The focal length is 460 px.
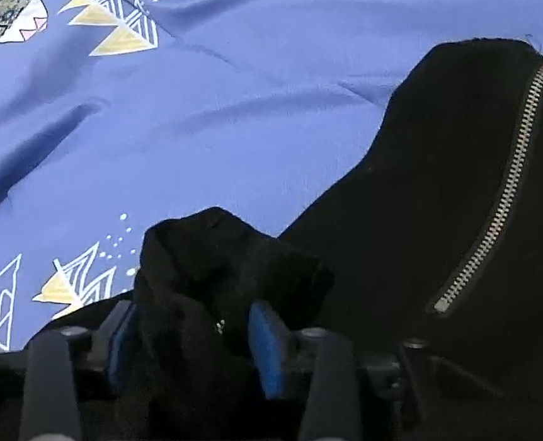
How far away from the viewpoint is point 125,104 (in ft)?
1.48

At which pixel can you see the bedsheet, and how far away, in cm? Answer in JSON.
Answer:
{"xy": [232, 62], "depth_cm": 42.0}

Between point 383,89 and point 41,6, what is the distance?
1.570 feet

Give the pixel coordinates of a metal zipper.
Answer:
[510, 191]

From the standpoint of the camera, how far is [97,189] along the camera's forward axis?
1.266 ft

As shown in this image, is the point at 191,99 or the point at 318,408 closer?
the point at 318,408

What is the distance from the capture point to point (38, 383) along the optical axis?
6.4 cm

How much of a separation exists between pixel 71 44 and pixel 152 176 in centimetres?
25.4

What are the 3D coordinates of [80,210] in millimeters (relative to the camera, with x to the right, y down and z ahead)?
(-169, -8, 378)

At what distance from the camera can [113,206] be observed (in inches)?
14.35

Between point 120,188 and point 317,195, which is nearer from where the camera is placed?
point 317,195

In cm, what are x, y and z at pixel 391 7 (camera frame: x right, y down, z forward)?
(11.4, -18.4, 36.2)

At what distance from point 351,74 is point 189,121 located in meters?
0.15

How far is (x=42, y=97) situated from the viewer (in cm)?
46.6

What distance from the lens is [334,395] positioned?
0.07 metres

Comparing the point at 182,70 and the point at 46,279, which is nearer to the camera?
the point at 46,279

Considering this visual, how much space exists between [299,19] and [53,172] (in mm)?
297

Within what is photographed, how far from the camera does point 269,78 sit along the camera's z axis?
38.2 centimetres

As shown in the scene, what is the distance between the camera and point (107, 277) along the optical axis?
1.045 ft
